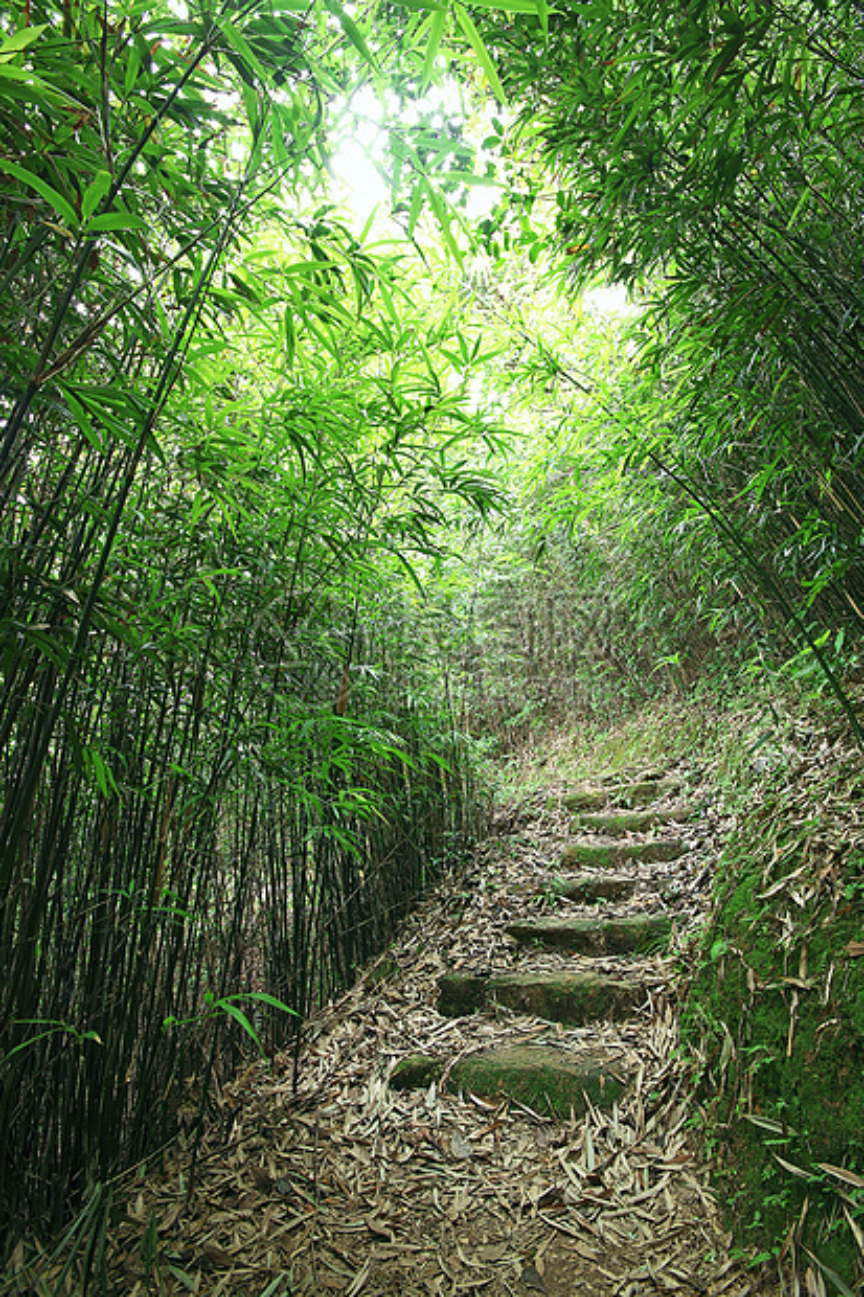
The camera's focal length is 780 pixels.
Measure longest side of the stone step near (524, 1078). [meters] Looks like 0.73 m.
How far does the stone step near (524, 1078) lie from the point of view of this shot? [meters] It's about 2.44 m away.
